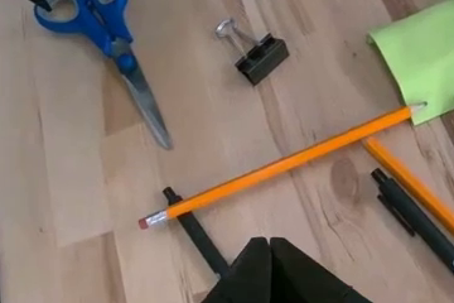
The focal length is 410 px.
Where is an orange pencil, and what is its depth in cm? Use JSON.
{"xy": [399, 116], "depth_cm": 24.1}
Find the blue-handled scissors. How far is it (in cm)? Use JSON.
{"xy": [96, 22], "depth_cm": 31.9}
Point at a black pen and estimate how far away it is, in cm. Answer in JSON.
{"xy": [407, 212], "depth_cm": 22.8}
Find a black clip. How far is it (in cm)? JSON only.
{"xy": [259, 61], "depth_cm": 27.1}
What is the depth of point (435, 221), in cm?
23.0
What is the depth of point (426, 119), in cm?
24.4
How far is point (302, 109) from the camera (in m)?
0.267
